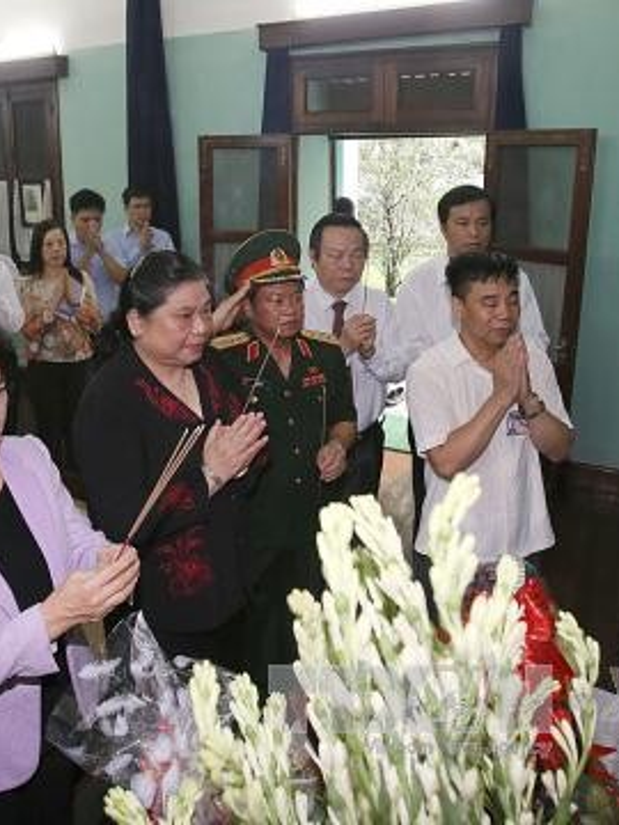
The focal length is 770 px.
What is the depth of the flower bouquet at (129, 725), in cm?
97.5
